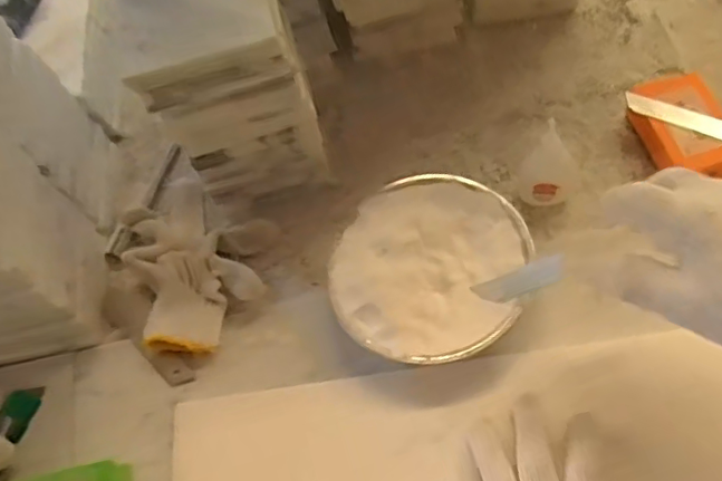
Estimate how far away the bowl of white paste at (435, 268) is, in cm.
48.5
